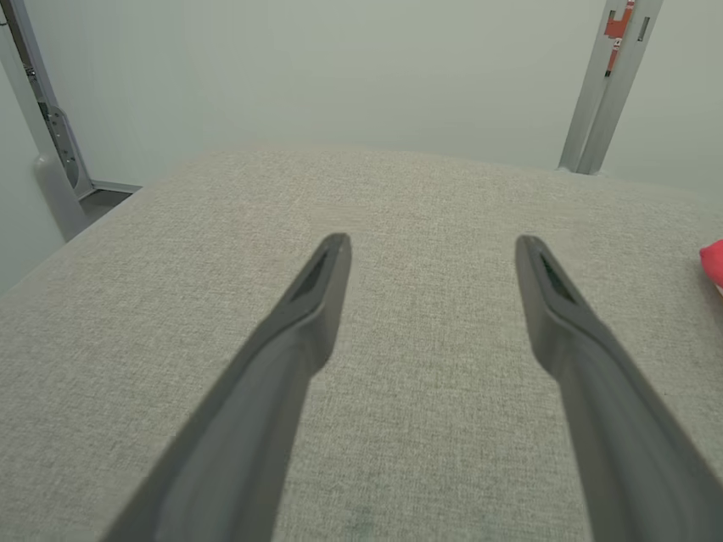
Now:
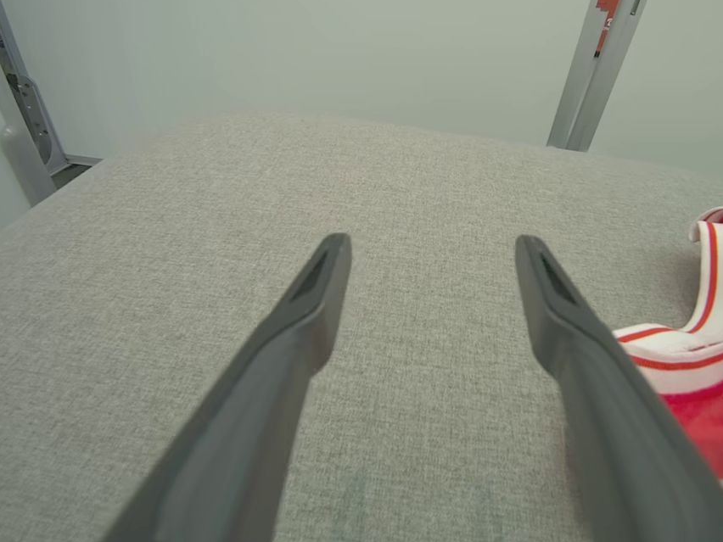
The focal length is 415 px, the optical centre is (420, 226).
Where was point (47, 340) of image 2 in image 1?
[101, 366]
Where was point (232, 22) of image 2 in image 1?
[254, 53]
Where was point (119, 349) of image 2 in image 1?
[169, 373]
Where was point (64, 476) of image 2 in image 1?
[125, 494]
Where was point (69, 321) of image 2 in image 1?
[120, 347]
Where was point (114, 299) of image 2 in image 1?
[161, 326]
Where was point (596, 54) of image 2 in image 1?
[607, 74]
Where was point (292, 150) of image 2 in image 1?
[318, 180]
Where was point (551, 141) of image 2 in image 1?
[562, 164]
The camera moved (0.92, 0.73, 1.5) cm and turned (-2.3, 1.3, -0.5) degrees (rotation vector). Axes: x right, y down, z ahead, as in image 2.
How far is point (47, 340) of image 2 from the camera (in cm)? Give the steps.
Match in image 1: (101, 366)
Lens distortion: too large to triangulate
Depth ≈ 18.9 cm
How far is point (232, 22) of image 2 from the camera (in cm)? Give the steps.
Match in image 1: (254, 53)
Lens distortion: small
With the camera's turn undone = (254, 53) rotated by (2.3, -1.3, 0.5) degrees = (241, 30)
Parallax in x = 241 - 232 = 9 px, too small to triangulate
Depth ≈ 65.4 cm
